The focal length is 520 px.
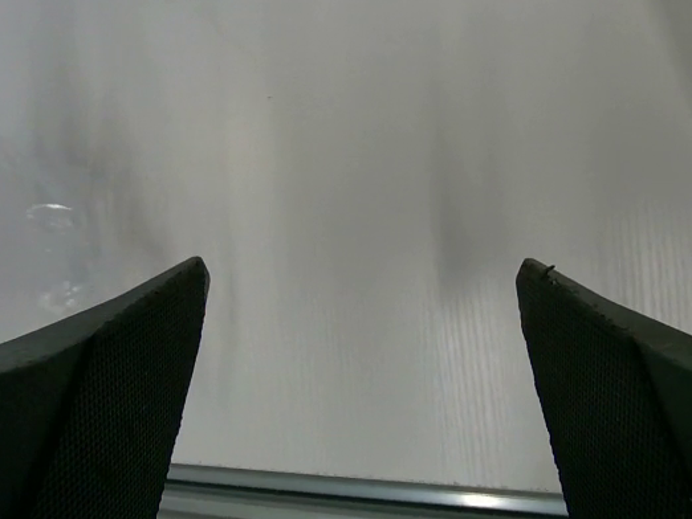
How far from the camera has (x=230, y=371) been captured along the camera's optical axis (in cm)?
41.7

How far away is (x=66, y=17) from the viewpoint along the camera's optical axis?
47.1 centimetres

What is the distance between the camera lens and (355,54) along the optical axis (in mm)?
373

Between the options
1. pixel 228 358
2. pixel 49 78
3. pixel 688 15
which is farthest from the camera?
pixel 49 78

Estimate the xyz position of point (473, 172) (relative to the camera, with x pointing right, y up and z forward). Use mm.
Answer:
(86, 59, 345)

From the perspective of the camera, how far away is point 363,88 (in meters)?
0.371

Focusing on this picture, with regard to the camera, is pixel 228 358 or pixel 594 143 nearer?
pixel 594 143

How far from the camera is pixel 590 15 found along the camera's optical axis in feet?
1.040

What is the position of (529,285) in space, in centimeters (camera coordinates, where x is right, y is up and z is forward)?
(5.1, -0.7, 14.3)

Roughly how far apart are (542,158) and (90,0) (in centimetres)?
41.7

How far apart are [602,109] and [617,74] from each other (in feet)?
0.075

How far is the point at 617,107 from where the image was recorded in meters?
0.313

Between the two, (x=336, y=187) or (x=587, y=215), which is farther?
(x=336, y=187)

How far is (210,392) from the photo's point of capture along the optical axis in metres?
0.424

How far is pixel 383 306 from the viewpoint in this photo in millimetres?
370

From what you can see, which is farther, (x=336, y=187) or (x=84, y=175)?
(x=84, y=175)

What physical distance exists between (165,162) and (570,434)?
39.6 cm

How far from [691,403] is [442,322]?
28.6 cm

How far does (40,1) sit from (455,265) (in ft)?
1.506

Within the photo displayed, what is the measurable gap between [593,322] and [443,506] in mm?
301

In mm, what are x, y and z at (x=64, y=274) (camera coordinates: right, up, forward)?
(-256, -14, 476)

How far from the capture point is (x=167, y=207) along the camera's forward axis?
434 mm

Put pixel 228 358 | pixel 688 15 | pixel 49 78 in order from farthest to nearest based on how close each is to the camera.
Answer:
pixel 49 78 > pixel 228 358 > pixel 688 15
